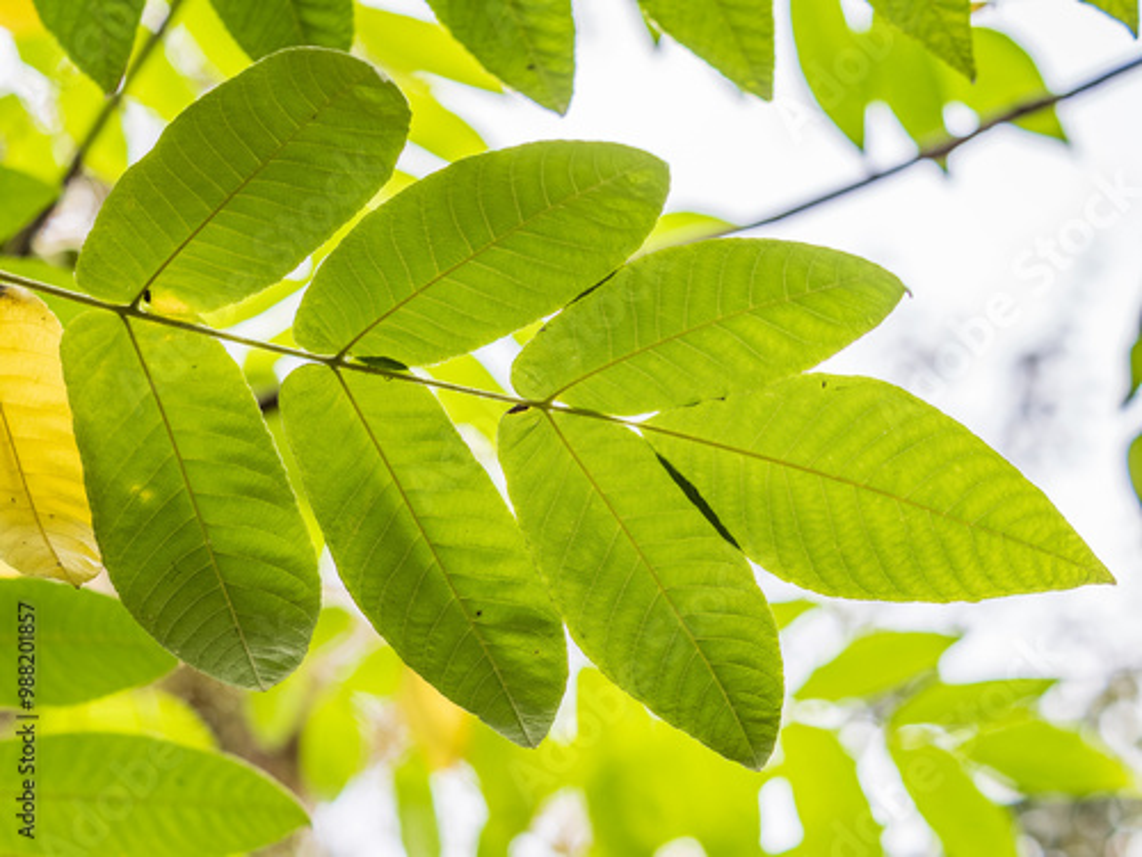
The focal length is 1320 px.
**Question:** Find the true width of the green leaflet near <871, 494>.
(A) 10.9 cm (B) 7.4 cm (C) 5.0 cm (D) 3.4 cm
**Answer:** (C)

**Question:** Along its longest axis, how long is the green leaflet near <871, 494>?
(A) 11.5 cm (B) 23.9 cm
**Answer:** (A)

